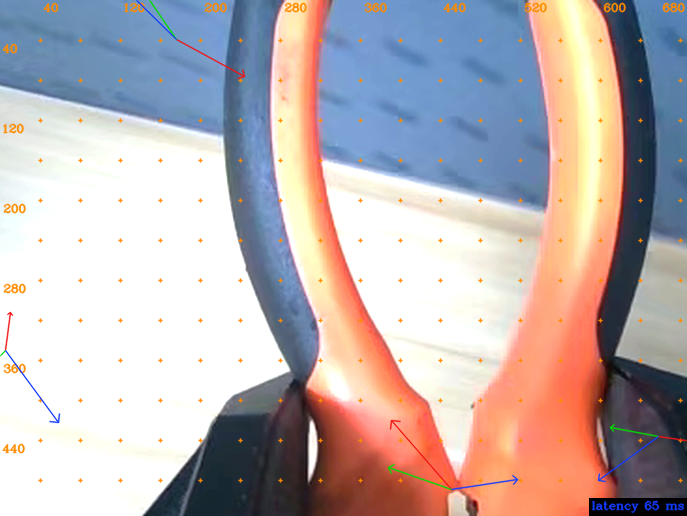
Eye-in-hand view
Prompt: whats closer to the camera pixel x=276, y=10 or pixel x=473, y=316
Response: Pixel x=276, y=10.

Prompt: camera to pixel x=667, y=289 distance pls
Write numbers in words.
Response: Two hundred sixty-four millimetres.

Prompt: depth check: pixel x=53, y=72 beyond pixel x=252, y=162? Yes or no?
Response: Yes.

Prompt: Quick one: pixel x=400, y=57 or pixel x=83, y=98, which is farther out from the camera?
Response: Pixel x=83, y=98.

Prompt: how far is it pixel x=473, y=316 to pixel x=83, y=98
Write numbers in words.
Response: One hundred seventy-one millimetres.

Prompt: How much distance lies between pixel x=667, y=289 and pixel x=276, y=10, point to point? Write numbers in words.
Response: Two hundred fifteen millimetres.

